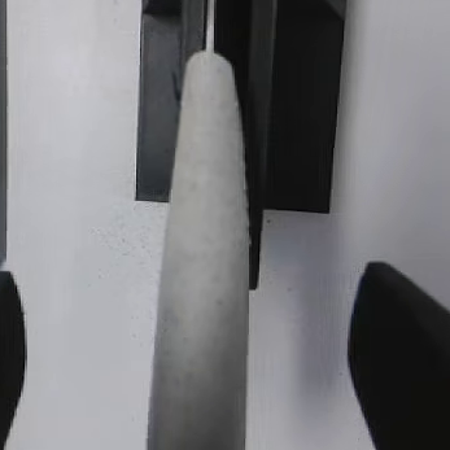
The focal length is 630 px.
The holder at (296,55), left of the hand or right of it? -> Right
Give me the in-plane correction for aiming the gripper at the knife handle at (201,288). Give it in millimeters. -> Right: 2 mm, up: 8 mm
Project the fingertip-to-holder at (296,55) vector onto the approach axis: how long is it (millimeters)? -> About 141 mm
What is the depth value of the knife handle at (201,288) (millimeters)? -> About 116 mm
